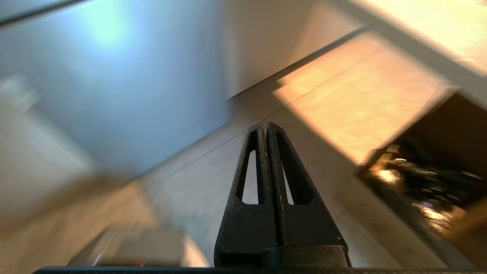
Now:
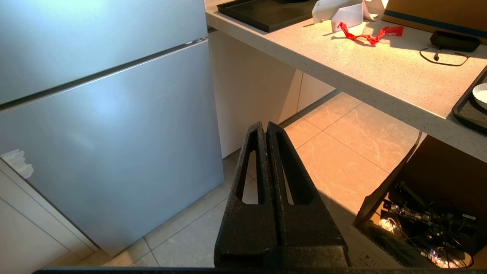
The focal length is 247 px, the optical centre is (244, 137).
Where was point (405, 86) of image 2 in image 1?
[449, 33]
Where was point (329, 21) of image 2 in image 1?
out of view
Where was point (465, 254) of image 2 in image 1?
[455, 207]
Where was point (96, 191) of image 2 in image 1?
[103, 124]
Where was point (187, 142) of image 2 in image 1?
[194, 79]
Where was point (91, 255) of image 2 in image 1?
[100, 183]
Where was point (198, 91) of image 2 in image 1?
[208, 22]
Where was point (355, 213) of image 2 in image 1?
[358, 163]
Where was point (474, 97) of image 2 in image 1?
out of view
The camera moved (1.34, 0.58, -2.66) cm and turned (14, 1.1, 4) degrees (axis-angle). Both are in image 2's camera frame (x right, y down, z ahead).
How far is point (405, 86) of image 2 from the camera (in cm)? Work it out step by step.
Same point in image 1: (449, 33)
Lens distortion: small
With the camera's turn undone = (449, 33) rotated by (-14, -1.1, -4) degrees = (422, 87)
Parallax in x = 422 − 405 = 17 px
Pixels from centre = 422 − 244 = 178 px
Depth = (focal length × move right − pixels from centre × move ahead) / parallax = (247 × 1.34 − 178 × (-2.66)) / 17 = (330.98 − (-473.48)) / 17 = 804.46 / 17 = 47.3 cm
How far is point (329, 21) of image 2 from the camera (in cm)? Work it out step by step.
Same point in image 1: out of view, so can't triangulate
Depth ≈ 71.9 cm
